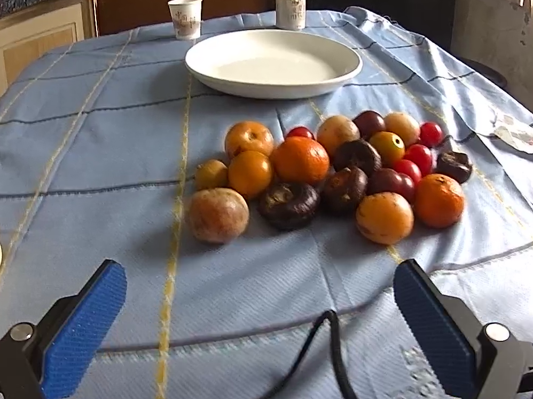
<question>Would tapping the paper cup from the left move it closer to the middle of the image?</question>
<answer>yes</answer>
<question>In which direction, left or right, would the paper cup travel across the frame if it were brought toward the middle?</question>
<answer>right</answer>
<question>First claim: the brownish round fruit at (x=217, y=214) is nearer the camera than the paper cup. Second claim: the paper cup is nearer the camera than the brownish round fruit at (x=217, y=214). Which is true, the second claim or the first claim?</question>
<answer>the first claim</answer>
